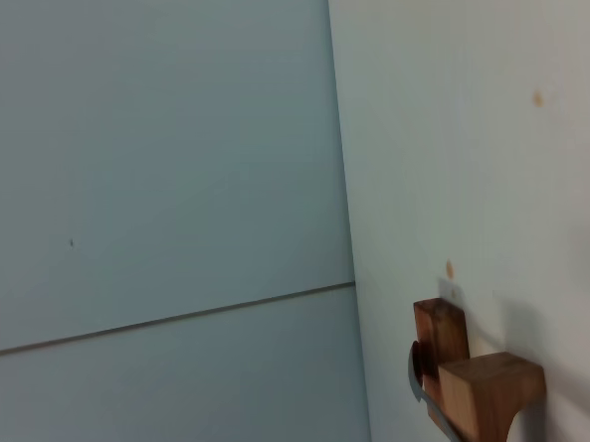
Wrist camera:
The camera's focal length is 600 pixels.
**Question:** So which is further, the spot at (476, 165) or the spot at (569, 98)?
**Answer:** spot at (476, 165)

**Question:** How far into the scene is the spot at (106, 357), counting from the camera? Report lengths in mm. Number only.
**Answer:** 486

**Question:** Estimate depth: the spot at (121, 187). Report lengths in mm. Number only.
**Answer:** 469

**Question:** What is the true 3D distance from the spot at (476, 165) to the spot at (40, 122)? Report lengths in mm. Number only.
**Answer:** 337

**Question:** Where along the depth axis is the spot at (40, 122), counting from the camera? Report lengths in mm. Number only.
**Answer:** 453

**Question:** How far are the spot at (106, 357) and the spot at (569, 98) from each other? Report lengths in mm. Number only.
**Answer:** 411

**Question:** How far away does the spot at (69, 213) sit from the point where this was shot? Report lengths in mm. Number only.
**Answer:** 466

**Question:** Based on this photo, what's the distance between the spot at (85, 422) and the spot at (69, 213)? Report lengths in mm. Number only.
**Answer:** 170

